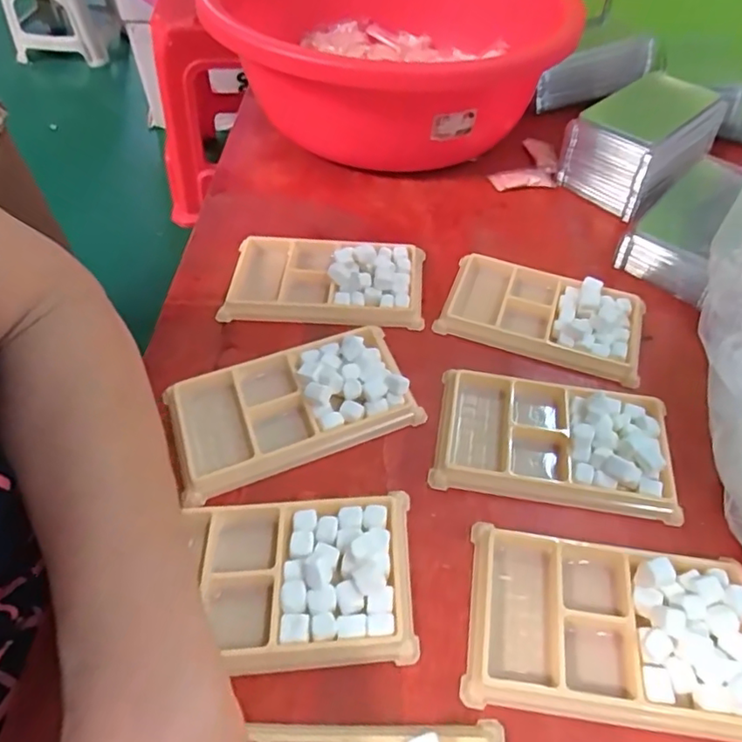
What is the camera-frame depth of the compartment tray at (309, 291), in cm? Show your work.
Opposite edges: (231, 279), (421, 287)
Physical span across the line of sight ~ 13.5 cm
Span in the image = sqrt((421 - 231)**2 + (287 - 279)**2) = 190 px
Focal length ~ 580 px
Depth = focal length * physical span / span in the image = 580 * 13.5 / 190 = 41.2 cm
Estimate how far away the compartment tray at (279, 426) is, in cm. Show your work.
Opposite edges: (174, 450), (396, 366)
Physical span across the line of sight ~ 14.0 cm
Span in the image = sqrt((396 - 174)**2 + (450 - 366)**2) = 237 px
Depth = focal length * physical span / span in the image = 580 * 14.0 / 237 = 34.3 cm
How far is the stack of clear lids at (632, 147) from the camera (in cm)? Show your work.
Opposite edges: (577, 196), (696, 84)
Physical span across the line of sight ~ 13.7 cm
Span in the image = sqrt((696 - 577)**2 + (196 - 84)**2) = 163 px
Depth = focal length * physical span / span in the image = 580 * 13.7 / 163 = 48.7 cm
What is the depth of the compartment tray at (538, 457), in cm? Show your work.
Opposite edges: (437, 427), (672, 462)
Physical span across the line of sight ~ 13.6 cm
Span in the image = sqrt((672 - 437)**2 + (462 - 427)**2) = 238 px
Depth = focal length * physical span / span in the image = 580 * 13.6 / 238 = 33.1 cm
